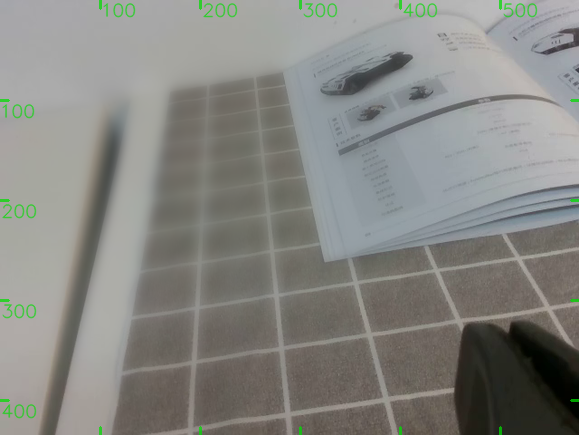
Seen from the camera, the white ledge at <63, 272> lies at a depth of 37.5 centimeters.
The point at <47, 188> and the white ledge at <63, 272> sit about 11.0 centimeters from each other.
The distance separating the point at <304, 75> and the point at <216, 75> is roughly 9.1 centimeters.
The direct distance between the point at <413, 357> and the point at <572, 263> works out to 11.5 centimeters.
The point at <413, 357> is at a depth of 28.7 centimeters.
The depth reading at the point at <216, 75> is 55.3 centimeters.
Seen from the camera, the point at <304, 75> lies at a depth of 53.5 centimeters.
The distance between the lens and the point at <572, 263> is 32.0 centimeters.
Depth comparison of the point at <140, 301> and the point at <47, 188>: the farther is the point at <47, 188>.
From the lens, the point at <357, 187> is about 38.9 centimeters away.
